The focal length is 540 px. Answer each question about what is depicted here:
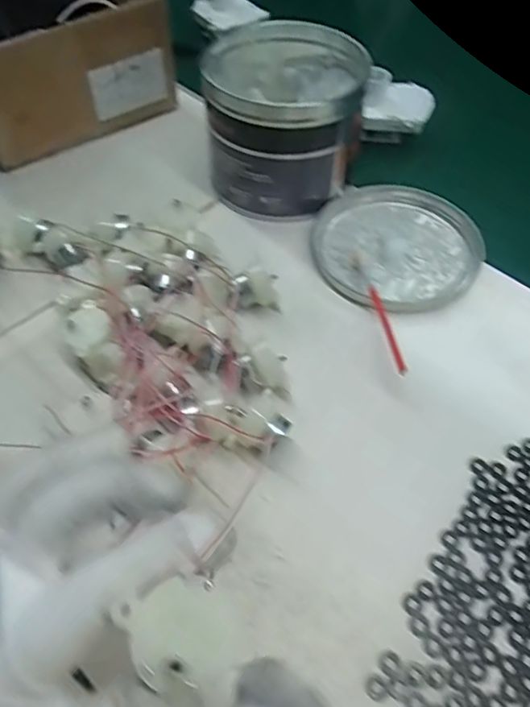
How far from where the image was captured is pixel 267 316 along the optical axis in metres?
0.388

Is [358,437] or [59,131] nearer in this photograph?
[358,437]

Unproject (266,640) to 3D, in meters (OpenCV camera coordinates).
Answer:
(0.001, 0.142, 0.266)

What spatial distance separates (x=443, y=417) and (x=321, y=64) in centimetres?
31.8

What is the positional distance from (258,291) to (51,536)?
238mm

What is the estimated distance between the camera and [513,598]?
0.923ft

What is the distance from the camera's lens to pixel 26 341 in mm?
380

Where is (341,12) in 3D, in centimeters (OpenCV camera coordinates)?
(15.5, -69.6, 110.0)

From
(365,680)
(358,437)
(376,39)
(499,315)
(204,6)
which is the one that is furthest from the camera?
(376,39)

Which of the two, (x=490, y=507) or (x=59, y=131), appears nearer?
(x=490, y=507)

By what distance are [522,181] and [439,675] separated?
2.946 ft

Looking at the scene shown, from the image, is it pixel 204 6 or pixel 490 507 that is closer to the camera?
pixel 490 507

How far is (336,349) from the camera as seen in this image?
1.239 ft

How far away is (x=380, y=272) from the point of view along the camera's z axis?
413 mm

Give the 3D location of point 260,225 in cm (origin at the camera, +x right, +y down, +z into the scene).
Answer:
(-0.4, -10.7, 44.9)

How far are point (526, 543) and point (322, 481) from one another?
0.116 m

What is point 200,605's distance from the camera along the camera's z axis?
16.2cm

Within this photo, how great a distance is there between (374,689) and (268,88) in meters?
0.459

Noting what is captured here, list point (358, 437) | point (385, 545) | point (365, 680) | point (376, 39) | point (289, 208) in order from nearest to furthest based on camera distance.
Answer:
point (365, 680) < point (385, 545) < point (358, 437) < point (289, 208) < point (376, 39)

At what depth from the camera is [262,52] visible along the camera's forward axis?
455 mm

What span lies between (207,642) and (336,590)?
0.467ft

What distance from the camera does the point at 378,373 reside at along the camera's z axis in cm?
36.9

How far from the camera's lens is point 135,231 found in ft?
1.340
